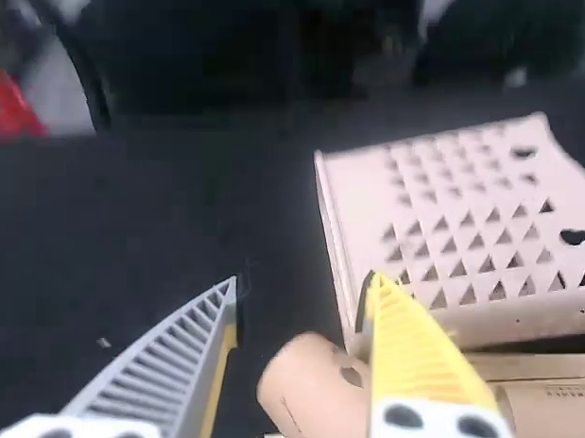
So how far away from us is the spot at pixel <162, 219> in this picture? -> 37.0 centimetres.
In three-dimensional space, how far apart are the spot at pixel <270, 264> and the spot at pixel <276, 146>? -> 13.2 centimetres.
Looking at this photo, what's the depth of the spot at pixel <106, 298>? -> 32.9 centimetres.
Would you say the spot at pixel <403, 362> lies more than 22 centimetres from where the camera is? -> No.
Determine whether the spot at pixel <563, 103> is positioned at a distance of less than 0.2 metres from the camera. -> No.
